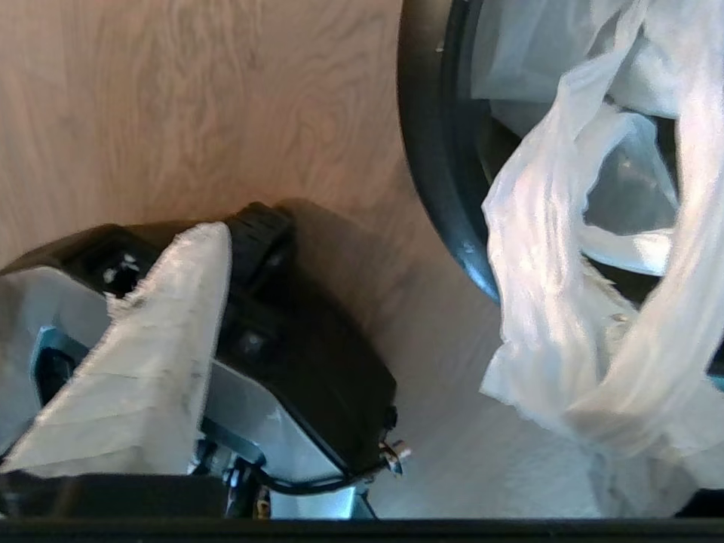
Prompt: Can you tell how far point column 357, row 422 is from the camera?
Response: approximately 48.2 cm

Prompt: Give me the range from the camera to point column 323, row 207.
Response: approximately 59.5 cm

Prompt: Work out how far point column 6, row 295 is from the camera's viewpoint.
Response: approximately 46.2 cm

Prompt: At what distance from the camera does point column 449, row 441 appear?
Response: approximately 75.5 cm

